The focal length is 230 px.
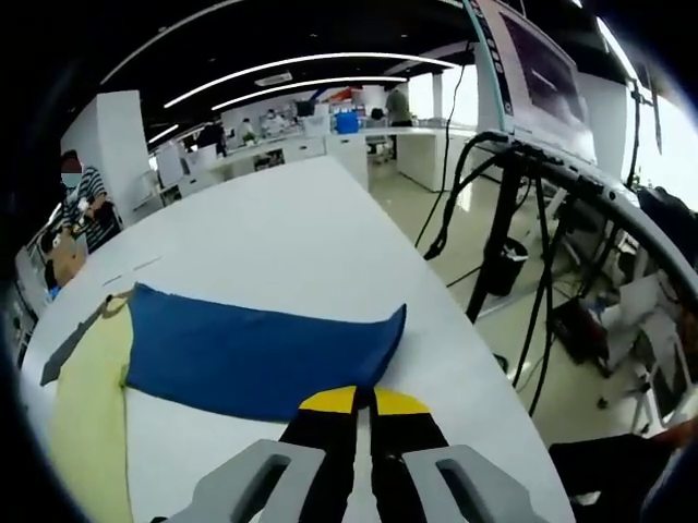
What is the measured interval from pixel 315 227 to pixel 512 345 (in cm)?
109.9

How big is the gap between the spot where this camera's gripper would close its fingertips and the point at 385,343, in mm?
40

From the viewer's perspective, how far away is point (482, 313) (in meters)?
1.115

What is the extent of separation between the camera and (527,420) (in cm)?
11.3

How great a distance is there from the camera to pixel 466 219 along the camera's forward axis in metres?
2.015

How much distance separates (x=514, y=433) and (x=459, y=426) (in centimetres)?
4.5

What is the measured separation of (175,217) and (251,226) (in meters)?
0.457

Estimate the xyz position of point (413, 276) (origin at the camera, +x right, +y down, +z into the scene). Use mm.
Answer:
(59, -4, 246)

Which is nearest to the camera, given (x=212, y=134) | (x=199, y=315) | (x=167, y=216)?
(x=199, y=315)

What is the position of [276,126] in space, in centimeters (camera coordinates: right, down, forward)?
(-191.0, -350.7, 419.1)

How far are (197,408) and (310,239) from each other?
0.260 metres

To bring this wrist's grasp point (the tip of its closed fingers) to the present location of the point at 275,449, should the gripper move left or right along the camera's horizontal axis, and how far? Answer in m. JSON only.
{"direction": "left", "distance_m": 0.037}

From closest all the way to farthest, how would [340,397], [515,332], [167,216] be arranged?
[340,397] < [167,216] < [515,332]

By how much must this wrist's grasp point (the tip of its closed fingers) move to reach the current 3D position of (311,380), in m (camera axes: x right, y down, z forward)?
(-0.045, 0.015, 0.019)

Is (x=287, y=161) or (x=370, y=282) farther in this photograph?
(x=287, y=161)

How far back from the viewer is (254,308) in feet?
0.719

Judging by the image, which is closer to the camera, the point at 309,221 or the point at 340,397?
the point at 340,397

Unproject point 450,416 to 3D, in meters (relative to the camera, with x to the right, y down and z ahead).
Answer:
(0.061, 0.093, 0.127)

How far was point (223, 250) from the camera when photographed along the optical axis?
33.1 centimetres

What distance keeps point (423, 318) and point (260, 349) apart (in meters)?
0.144

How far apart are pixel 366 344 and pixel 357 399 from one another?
0.246 feet

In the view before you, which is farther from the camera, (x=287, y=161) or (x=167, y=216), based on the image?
(x=287, y=161)

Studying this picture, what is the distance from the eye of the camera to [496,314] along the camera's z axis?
1098mm

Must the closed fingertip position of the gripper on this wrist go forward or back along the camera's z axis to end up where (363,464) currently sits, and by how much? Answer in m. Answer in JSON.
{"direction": "back", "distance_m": 0.026}

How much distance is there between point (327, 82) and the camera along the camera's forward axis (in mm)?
4108

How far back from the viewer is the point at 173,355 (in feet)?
0.531

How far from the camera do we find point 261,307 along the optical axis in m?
0.223
